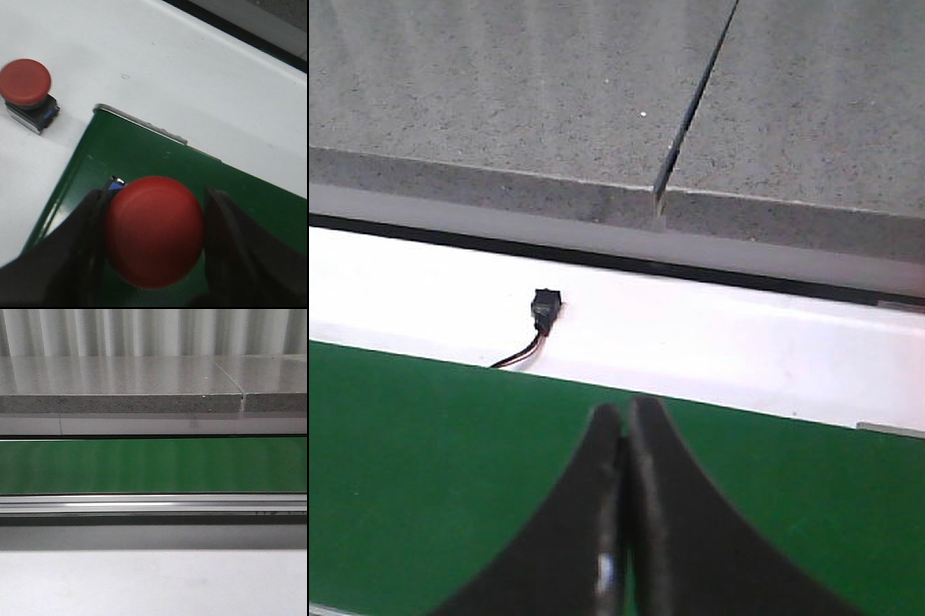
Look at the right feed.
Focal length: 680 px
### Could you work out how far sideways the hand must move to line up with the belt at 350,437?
15.3 centimetres to the left or so.

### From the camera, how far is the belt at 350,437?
37.6 centimetres or so.

